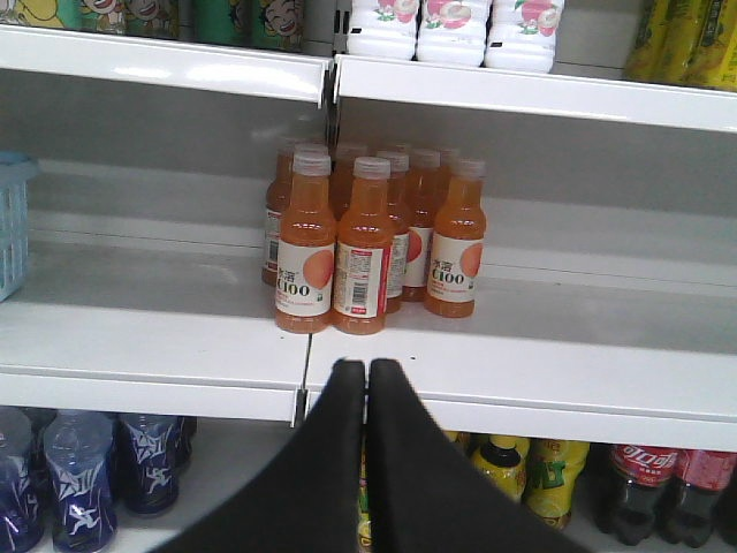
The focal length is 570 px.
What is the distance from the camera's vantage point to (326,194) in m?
0.61

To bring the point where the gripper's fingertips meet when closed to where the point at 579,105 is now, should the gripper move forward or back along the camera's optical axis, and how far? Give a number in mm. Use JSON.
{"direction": "forward", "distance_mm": 328}

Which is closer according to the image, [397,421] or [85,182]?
[397,421]

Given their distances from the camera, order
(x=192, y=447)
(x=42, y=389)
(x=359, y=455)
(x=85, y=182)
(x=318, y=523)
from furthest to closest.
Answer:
(x=192, y=447) → (x=85, y=182) → (x=42, y=389) → (x=359, y=455) → (x=318, y=523)

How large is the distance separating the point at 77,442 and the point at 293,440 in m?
0.66

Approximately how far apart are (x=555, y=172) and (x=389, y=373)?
784 millimetres

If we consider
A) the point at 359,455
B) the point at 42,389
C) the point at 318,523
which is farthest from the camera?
the point at 42,389

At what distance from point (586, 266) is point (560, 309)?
13.2 centimetres

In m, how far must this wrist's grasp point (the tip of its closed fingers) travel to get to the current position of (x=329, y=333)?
0.54

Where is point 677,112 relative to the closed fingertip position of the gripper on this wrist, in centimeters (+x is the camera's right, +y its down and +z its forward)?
(24.3, -14.4, 33.2)

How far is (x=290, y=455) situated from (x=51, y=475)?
70.2 centimetres

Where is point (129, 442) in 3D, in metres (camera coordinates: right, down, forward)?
(-0.293, 0.228, 0.709)

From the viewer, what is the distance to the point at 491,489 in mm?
73

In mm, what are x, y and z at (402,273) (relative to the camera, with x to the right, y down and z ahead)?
(43, 20, 712)

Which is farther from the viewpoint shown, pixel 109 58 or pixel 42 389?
pixel 42 389

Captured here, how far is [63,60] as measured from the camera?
0.43 m

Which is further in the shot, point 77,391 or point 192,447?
point 192,447

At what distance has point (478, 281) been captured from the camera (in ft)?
2.79

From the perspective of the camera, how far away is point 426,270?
74.2cm

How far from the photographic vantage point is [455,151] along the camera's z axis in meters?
0.82

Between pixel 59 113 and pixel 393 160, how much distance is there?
0.47 m

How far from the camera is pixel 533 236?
2.828 ft

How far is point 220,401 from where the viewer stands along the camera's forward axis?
53.8 cm

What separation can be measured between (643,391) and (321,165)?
40.8 centimetres

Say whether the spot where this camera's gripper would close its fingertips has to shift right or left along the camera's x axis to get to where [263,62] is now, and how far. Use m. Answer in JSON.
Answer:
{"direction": "left", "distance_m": 0.080}

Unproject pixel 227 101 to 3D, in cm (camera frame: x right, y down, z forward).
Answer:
(-19.2, -21.4, 78.6)

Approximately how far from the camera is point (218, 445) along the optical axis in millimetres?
896
